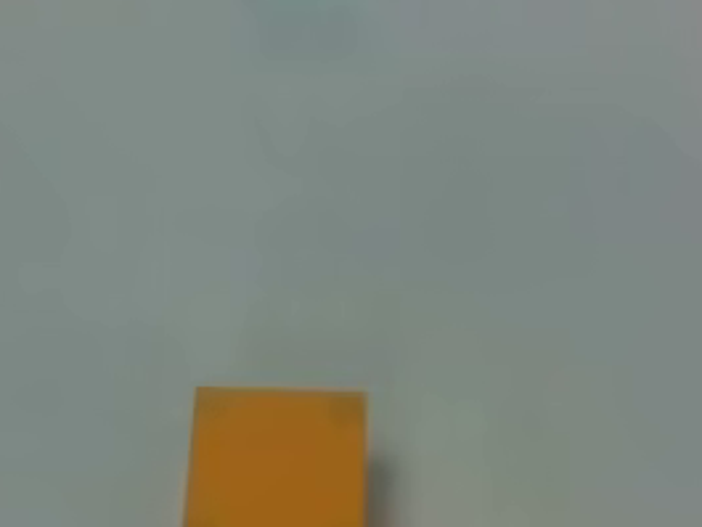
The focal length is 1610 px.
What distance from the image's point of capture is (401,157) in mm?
469

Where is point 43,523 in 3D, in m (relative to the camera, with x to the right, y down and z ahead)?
(-0.076, 0.064, 0.392)

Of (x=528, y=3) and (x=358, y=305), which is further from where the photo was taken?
(x=528, y=3)

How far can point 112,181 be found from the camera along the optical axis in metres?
0.46

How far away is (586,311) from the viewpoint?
17.22 inches

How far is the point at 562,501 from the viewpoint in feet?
1.32

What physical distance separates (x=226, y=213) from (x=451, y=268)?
6.5 cm

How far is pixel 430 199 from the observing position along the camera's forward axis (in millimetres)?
460

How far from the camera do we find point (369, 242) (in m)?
0.45

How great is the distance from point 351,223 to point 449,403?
65 mm

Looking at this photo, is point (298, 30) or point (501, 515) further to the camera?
point (298, 30)

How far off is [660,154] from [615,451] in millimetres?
102

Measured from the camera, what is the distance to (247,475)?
35.8cm

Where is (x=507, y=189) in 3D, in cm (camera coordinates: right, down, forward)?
(4.4, -2.1, 46.3)

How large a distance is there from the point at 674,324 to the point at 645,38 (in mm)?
107

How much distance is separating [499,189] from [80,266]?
0.12 m

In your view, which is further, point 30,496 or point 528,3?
point 528,3

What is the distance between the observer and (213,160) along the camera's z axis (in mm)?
467

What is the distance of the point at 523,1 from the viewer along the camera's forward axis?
51.1cm

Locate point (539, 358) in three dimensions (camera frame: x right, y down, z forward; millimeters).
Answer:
(49, 25, 427)
